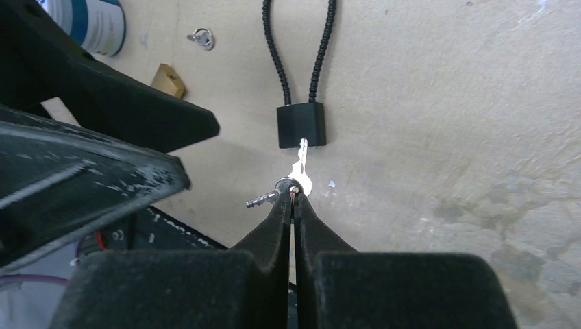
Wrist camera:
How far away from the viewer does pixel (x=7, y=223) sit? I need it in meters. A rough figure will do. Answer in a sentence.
The depth of pixel (x=7, y=223) is 0.12 m.

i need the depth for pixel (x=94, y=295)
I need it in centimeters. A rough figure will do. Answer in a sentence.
The z-distance from the camera to pixel (x=94, y=295) is 3 cm.

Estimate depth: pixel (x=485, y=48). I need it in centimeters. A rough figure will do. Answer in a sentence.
In camera coordinates, pixel (x=485, y=48) has a depth of 16 cm.

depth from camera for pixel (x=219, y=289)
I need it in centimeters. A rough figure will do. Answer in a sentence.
Pixel (x=219, y=289) lies at roughly 3 cm from the camera.

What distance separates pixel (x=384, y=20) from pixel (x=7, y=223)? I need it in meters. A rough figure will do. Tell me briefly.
Straight-line distance, pixel (x=384, y=20) to pixel (x=7, y=223): 0.22 m.

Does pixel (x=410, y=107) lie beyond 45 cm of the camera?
No

